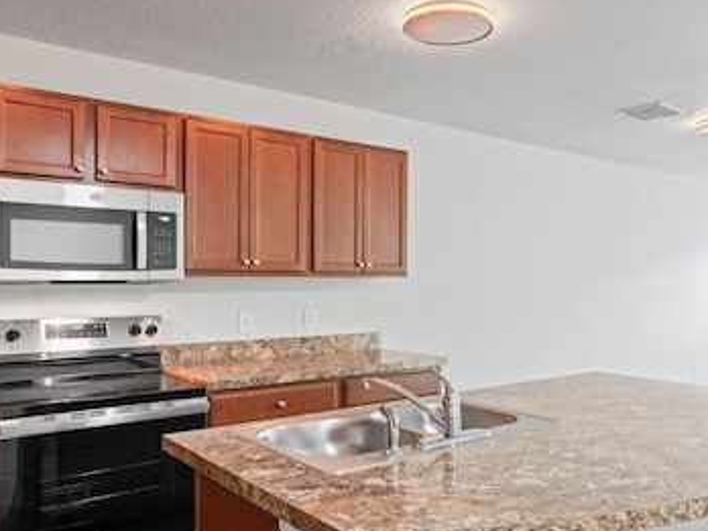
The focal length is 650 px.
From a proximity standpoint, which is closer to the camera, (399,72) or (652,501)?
(652,501)

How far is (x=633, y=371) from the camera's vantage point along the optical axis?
5.86 meters

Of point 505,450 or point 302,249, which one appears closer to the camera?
point 505,450

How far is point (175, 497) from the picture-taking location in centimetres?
286

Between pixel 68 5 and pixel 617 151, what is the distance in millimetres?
4150

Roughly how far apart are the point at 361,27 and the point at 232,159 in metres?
1.00

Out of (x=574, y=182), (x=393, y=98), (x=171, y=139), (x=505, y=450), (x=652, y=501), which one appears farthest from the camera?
(x=574, y=182)

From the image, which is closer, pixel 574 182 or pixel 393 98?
pixel 393 98

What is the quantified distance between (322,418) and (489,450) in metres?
0.58

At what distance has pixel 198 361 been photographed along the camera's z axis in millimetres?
3501

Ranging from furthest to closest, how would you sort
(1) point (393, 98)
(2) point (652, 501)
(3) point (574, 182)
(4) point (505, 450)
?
(3) point (574, 182), (1) point (393, 98), (4) point (505, 450), (2) point (652, 501)

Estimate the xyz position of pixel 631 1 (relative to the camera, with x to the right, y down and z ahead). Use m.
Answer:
(1.06, -1.01, 2.41)

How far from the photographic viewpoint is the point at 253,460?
1.54 metres

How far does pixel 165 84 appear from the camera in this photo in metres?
3.48

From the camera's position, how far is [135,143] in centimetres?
315

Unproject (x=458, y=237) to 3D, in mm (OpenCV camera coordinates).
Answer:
(764, -203, 4627)

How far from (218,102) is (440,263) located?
5.97ft

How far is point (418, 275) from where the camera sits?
440 cm

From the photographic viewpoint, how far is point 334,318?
4030 mm

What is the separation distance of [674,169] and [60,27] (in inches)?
208

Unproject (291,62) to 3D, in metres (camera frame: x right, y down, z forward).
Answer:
(-0.29, -1.00, 3.29)

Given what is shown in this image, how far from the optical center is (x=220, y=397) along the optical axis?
2.97 meters

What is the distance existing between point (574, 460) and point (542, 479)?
178 mm
